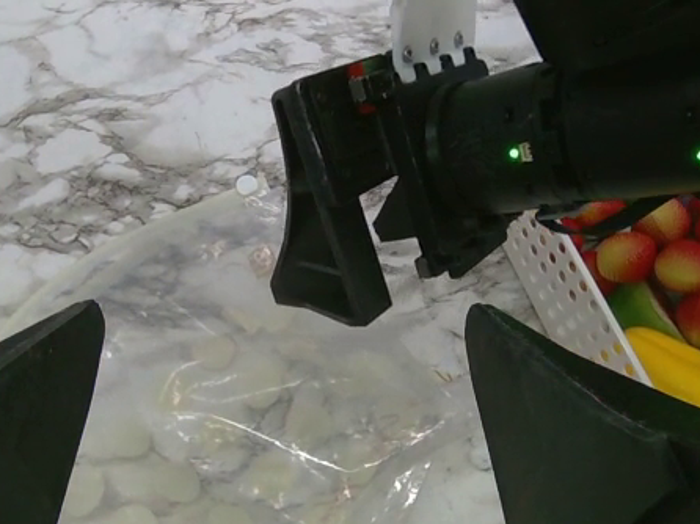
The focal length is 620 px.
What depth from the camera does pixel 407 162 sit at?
0.805ft

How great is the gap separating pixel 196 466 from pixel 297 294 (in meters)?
0.161

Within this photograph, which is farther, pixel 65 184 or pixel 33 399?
pixel 65 184

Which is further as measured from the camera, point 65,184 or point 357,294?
point 65,184

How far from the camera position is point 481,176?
0.239 m

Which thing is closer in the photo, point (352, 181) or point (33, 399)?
point (33, 399)

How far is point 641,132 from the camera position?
0.639 feet

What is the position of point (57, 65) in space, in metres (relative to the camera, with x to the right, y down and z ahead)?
(-0.254, -0.171, 0.510)

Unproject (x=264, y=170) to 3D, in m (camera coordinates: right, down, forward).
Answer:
(-0.070, -0.075, 0.499)

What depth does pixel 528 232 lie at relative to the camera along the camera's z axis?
0.461 m

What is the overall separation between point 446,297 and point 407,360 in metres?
0.062

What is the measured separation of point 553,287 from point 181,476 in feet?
0.937

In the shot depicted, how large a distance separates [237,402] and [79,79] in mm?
312

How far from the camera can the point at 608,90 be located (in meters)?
0.199

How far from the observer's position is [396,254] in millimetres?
486

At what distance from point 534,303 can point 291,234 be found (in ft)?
0.862

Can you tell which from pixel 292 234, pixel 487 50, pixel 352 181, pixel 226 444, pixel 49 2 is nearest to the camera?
pixel 352 181

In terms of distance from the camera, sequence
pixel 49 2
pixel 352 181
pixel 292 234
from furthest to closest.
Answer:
pixel 49 2 > pixel 292 234 > pixel 352 181

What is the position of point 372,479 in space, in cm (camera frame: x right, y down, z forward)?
(1.4, 14.1, 40.5)

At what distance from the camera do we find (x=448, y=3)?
0.257m

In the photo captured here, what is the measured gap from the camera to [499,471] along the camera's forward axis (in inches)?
5.05

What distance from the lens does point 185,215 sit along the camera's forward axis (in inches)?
18.40

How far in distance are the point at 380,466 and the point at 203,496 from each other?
0.115 meters
